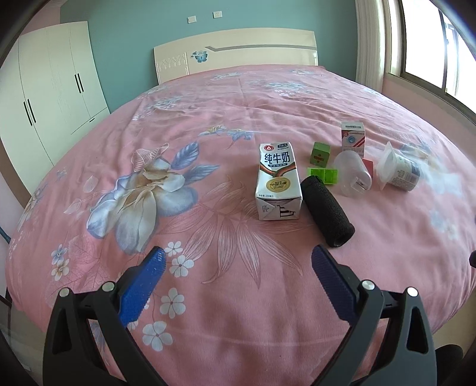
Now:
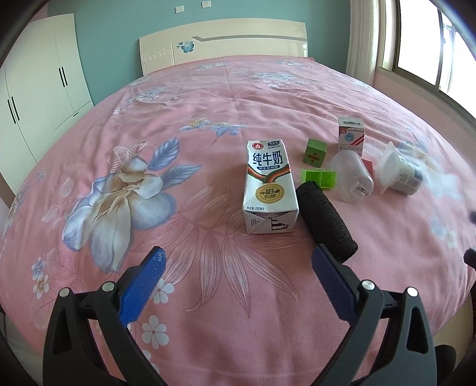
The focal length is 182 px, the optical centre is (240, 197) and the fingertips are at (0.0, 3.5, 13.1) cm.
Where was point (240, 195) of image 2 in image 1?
[253, 189]
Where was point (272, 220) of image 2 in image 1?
[280, 207]
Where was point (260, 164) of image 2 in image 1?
[270, 162]
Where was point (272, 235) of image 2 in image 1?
[280, 221]
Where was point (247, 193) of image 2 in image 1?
[259, 185]
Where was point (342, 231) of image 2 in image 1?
[339, 215]
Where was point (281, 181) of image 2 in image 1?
[288, 175]
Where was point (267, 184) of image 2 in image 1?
[276, 178]
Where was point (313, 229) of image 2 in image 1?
[316, 218]
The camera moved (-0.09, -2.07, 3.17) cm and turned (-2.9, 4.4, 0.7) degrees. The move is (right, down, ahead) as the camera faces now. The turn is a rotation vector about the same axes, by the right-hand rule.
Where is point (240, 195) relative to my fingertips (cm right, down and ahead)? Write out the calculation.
In image 1: (253, 189)
Lens distortion: small
Corrected for the turn = (253, 189) rotated by (2.9, -4.4, -0.7) degrees = (239, 180)
Parallax in y = 180 - 195 = -15 px
Pixels from centre = 180 - 197 = -17 px
Depth = (focal length * move down - pixels from centre * move ahead) / parallax = (182 * (-2.07) - (-17) * 3.17) / (-15) = (-376.74 - (-53.89)) / (-15) = -322.85 / (-15) = 21.5 cm
Right of the camera = (x - centre x) * depth / focal length = (240 - 240) * 21.5 / 182 = 0.0 cm
Down from the camera = (y - centre y) * depth / focal length = (195 - 197) * 21.5 / 182 = -0.2 cm
From the fingertips = (right, down, depth) - fingertips = (0.0, -0.2, 21.5) - (0.0, 3.5, 13.1) = (0.0, -3.7, 8.4) cm
Would closing now pinch that exact spot? no
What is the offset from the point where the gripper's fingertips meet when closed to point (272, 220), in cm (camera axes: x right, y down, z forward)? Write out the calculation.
In image 1: (280, 207)
Lens distortion: small
Corrected for the turn = (280, 207) rotated by (2.9, -4.4, -0.7) degrees = (266, 197)
Parallax in y = 197 - 220 = -23 px
Pixels from centre = 197 - 197 = 0 px
Depth = (focal length * move down - pixels from centre * move ahead) / parallax = (182 * (-2.07) - 0 * 3.17) / (-23) = (-376.74 - 0) / (-23) = -376.74 / (-23) = 16.4 cm
Right of the camera = (x - centre x) * depth / focal length = (272 - 240) * 16.4 / 182 = 2.9 cm
Down from the camera = (y - centre y) * depth / focal length = (220 - 197) * 16.4 / 182 = 2.1 cm
From the fingertips = (right, down, depth) - fingertips = (2.9, 2.1, 16.4) - (0.0, 3.5, 13.1) = (2.9, -1.4, 3.3) cm
Would closing now pinch that exact spot? no
